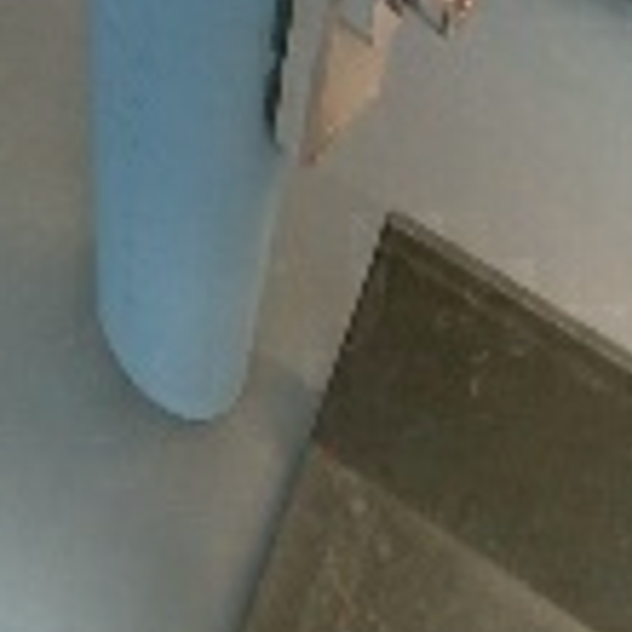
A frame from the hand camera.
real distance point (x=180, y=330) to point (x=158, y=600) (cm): 4.2
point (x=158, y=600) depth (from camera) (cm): 18.8
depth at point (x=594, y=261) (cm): 24.2
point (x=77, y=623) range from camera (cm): 18.3
